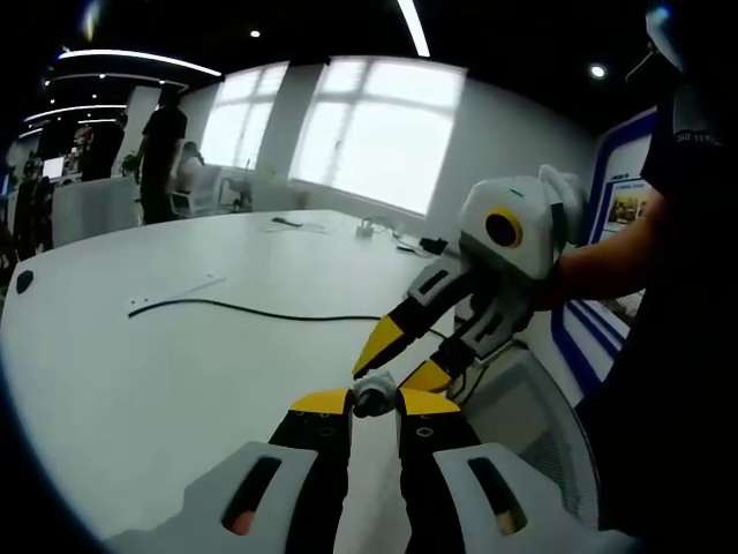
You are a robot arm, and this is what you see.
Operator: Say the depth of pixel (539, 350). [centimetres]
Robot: The camera is 184.3 centimetres from pixel (539, 350).
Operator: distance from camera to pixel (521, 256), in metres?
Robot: It's roughly 0.134 metres from the lens.
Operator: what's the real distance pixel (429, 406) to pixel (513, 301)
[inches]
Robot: 4.1 inches
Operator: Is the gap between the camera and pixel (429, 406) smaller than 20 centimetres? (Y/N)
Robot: Y
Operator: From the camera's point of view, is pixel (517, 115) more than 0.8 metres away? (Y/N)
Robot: Y
